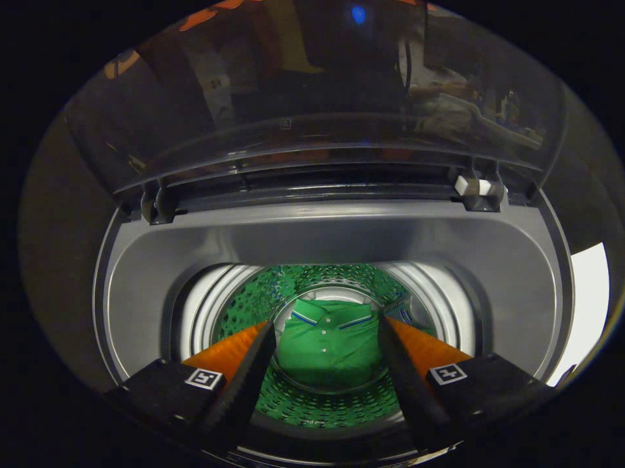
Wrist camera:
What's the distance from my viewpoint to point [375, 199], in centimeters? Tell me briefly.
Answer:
Somewhere near 11.3 centimetres.
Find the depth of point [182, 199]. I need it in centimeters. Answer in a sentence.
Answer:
Point [182, 199] sits about 13.7 centimetres away.
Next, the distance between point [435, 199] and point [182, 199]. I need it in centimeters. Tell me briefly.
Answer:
Approximately 17.2 centimetres.
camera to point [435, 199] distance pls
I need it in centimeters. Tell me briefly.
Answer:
Around 11.0 centimetres.
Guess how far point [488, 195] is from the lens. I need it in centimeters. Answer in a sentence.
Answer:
The depth is 9.5 centimetres.
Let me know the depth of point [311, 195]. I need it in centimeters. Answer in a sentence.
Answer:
It's 12.0 centimetres away.
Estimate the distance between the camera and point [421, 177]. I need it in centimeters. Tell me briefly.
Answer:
Somewhere near 11.7 centimetres.
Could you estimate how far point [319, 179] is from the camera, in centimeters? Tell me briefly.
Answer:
About 12.5 centimetres.
